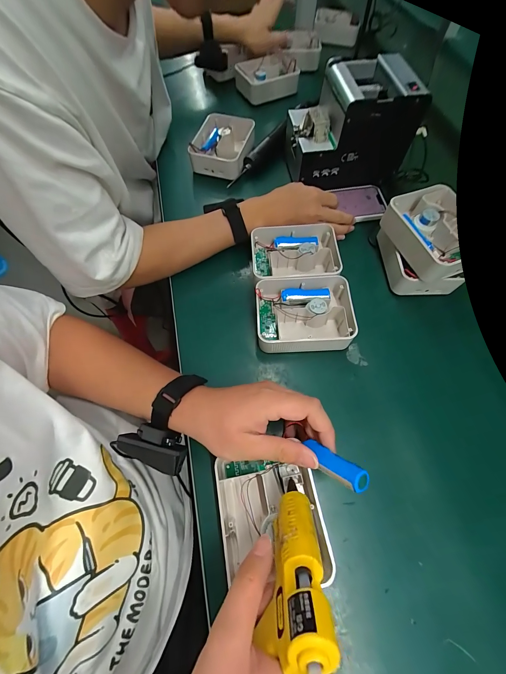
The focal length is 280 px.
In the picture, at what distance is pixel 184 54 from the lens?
0.613m

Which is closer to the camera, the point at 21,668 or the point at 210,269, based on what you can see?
the point at 21,668

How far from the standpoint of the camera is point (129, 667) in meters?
0.290

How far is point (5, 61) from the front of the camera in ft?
0.669

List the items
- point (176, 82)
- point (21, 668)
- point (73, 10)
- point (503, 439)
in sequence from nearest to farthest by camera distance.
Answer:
point (21, 668), point (73, 10), point (503, 439), point (176, 82)

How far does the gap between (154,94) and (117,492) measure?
25.21 inches

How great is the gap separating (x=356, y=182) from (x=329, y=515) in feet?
1.719

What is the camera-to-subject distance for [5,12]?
0.200m

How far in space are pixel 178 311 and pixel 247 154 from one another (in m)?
0.319

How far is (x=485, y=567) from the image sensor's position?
0.955 ft

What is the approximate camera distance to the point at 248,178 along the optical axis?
531 millimetres

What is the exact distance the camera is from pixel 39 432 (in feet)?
0.835

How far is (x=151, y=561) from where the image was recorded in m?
0.313

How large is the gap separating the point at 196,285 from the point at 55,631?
0.407 metres

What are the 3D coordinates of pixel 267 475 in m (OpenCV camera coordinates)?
(0.016, 0.156, 0.312)

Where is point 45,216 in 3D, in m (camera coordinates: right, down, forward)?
(-0.204, -0.119, 0.272)

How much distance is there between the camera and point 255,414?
10.38 inches

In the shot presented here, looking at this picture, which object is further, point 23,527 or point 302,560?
point 23,527

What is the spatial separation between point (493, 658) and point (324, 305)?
382 millimetres

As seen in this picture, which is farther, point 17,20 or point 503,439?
point 503,439

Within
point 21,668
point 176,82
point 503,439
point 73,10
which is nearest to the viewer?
point 21,668

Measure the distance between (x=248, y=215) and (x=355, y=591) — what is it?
475mm

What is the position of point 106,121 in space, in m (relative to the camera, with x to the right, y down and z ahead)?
(-0.186, -0.273, 0.351)
